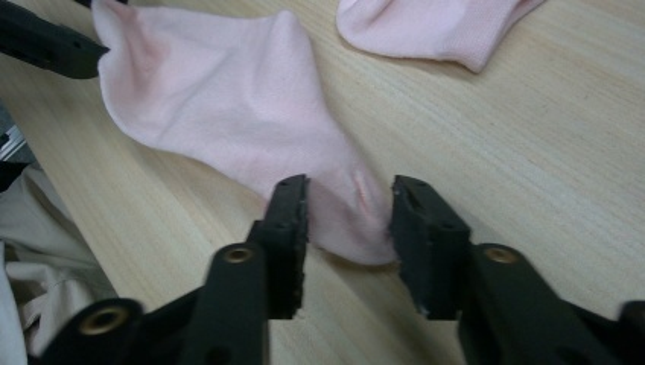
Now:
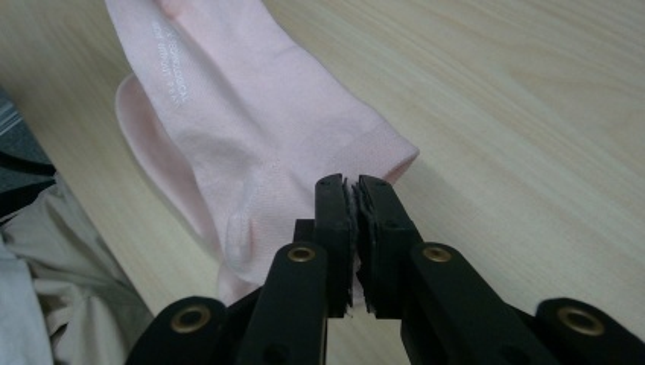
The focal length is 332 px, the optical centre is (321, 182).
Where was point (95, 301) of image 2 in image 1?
[71, 286]
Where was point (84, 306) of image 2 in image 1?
[58, 291]
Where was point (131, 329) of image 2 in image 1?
hidden
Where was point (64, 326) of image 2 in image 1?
[39, 316]
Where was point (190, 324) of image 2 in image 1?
on the gripper
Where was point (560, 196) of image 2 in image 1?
out of view
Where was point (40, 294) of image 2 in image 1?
[14, 279]
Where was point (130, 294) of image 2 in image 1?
hidden
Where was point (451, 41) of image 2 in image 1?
out of view
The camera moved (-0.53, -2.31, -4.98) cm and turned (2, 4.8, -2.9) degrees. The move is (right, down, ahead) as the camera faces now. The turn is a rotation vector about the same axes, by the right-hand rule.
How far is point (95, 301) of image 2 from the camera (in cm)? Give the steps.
In image 1: (71, 286)
Lens distortion: small
With the camera's turn undone = (71, 286) rotated by (-2, -4.8, 2.9) degrees = (15, 292)
Parallax in x = 15 - 95 = -80 px
Pixels from centre = 15 - 321 = -306 px
Depth = (focal length * move right - pixels from centre * move ahead) / parallax = (332 * (-0.53) - (-306) * (-4.98)) / (-80) = (-175.96 - 1523.88) / (-80) = -1699.84 / (-80) = 21.2 cm
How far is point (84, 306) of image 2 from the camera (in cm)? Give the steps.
In image 1: (58, 291)
Lens distortion: small
With the camera's turn undone = (58, 291) rotated by (-2, -4.8, 2.9) degrees = (0, 297)
Parallax in x = 0 - 84 = -84 px
Pixels from centre = 0 - 321 = -321 px
Depth = (focal length * move right - pixels from centre * move ahead) / parallax = (332 * (-0.53) - (-321) * (-4.98)) / (-84) = (-175.96 - 1598.58) / (-84) = -1774.54 / (-84) = 21.1 cm
